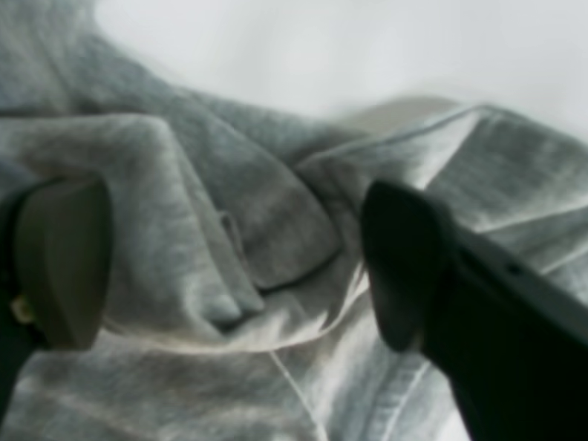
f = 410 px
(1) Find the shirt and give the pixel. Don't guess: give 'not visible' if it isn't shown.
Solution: (174, 185)
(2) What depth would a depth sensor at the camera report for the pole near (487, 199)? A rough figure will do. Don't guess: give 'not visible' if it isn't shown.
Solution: not visible
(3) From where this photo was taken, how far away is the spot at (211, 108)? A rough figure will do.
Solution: 4 inches
